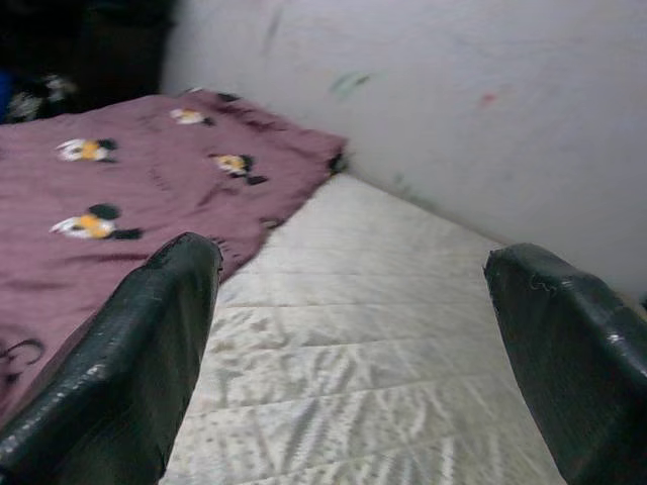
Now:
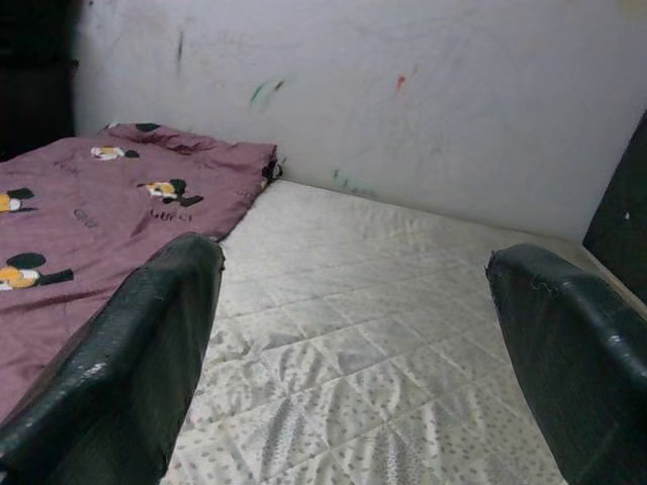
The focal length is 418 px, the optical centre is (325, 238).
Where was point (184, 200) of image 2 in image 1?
[250, 178]
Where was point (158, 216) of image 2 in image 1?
[224, 190]
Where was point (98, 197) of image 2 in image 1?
[173, 160]
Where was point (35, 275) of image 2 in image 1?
[112, 227]
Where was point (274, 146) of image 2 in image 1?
[345, 139]
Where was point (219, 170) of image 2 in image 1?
[287, 153]
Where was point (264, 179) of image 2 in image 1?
[328, 170]
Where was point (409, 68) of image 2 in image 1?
[500, 87]
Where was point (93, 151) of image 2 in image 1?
[175, 112]
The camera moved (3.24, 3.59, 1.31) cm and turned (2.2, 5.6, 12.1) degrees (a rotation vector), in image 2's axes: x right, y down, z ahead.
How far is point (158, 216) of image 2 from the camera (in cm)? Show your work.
In image 1: (224, 190)
Lens distortion: small
Corrected for the turn = (224, 190) rotated by (-2.2, -5.6, -12.1) degrees = (174, 232)
Disparity in x = 174 − 158 = 16 px
Pixels from centre = 174 − 325 = -151 px
Depth = (focal length × move right − pixels from centre × move ahead) ÷ disparity = (418 × 3.24 − (-151) × 1.31) ÷ 16 = (1354.32 − (-197.81)) ÷ 16 = 1552.13 ÷ 16 = 97.0 cm
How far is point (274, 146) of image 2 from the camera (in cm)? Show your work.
In image 1: (345, 139)
Lens distortion: small
Corrected for the turn = (345, 139) rotated by (-2.2, -5.6, -12.1) degrees = (285, 158)
Disparity in y = 158 − 146 = 12 px
Pixels from centre = 158 − 238 = -80 px
Depth = (focal length × move down − pixels from centre × move ahead) ÷ disparity = (418 × 3.59 − (-80) × 1.31) ÷ 12 = (1500.62 − (-104.8)) ÷ 12 = 1605.42 ÷ 12 = 133.8 cm
